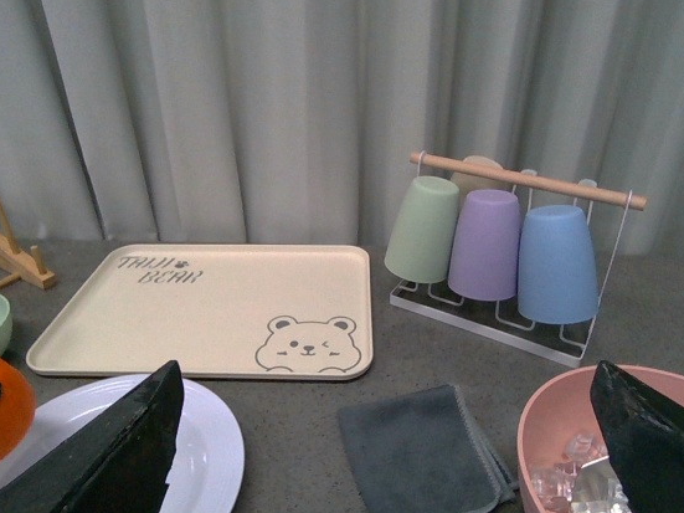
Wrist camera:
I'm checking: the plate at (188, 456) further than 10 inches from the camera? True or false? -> true
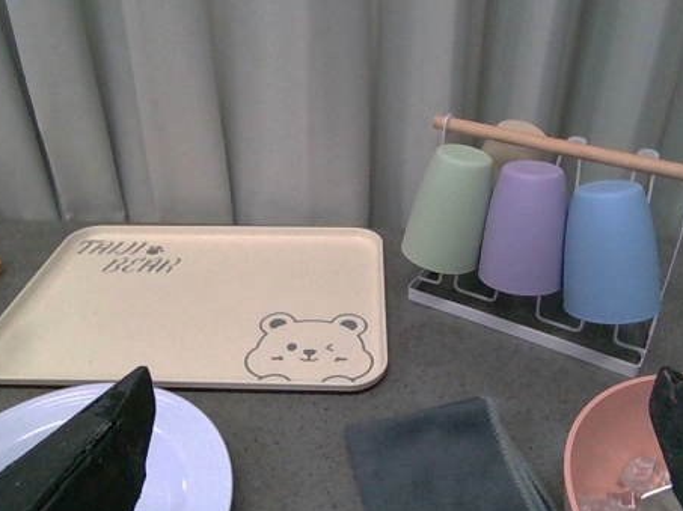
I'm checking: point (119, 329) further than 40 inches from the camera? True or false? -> false
